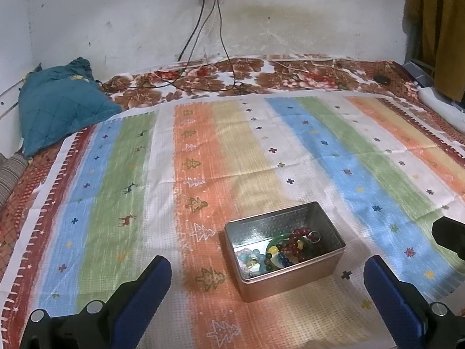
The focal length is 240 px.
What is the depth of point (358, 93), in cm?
95.4
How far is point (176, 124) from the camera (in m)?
0.643
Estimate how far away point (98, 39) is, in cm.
73.0
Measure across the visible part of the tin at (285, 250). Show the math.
True span ~ 11.3 cm
Edge pixels: (276, 210), (295, 288)
Apparent span = sqrt((295 - 276)**2 + (288 - 210)**2) = 80 px
